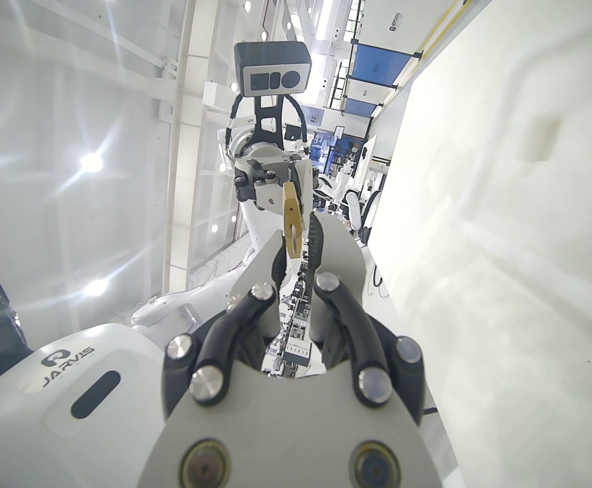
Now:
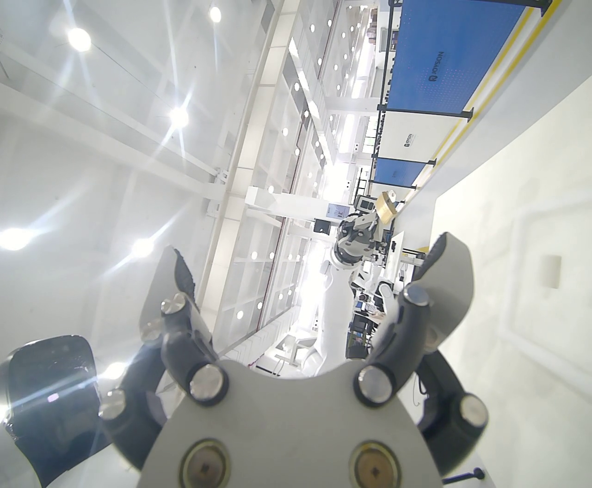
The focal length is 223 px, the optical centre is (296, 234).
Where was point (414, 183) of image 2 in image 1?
[396, 81]
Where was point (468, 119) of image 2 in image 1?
[463, 2]
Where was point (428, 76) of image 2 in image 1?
out of view
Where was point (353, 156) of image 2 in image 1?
[331, 46]
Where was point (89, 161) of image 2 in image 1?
[1, 60]
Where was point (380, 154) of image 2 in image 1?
[361, 40]
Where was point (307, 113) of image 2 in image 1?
out of view
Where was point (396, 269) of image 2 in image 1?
[364, 177]
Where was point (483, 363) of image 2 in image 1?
[430, 259]
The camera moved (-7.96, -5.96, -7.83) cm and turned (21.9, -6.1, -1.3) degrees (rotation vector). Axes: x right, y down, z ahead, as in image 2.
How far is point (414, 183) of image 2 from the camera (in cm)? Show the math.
In image 1: (396, 81)
Lens distortion: small
Corrected for the turn = (396, 81) rotated by (-21.9, 6.1, 1.3) degrees = (409, 182)
Shift in x = 409 - 414 = -5 px, too small to triangulate
Depth: about 460.1 cm
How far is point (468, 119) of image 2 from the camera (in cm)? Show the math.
In image 1: (463, 2)
Lens distortion: too large to triangulate
Depth: about 258.7 cm
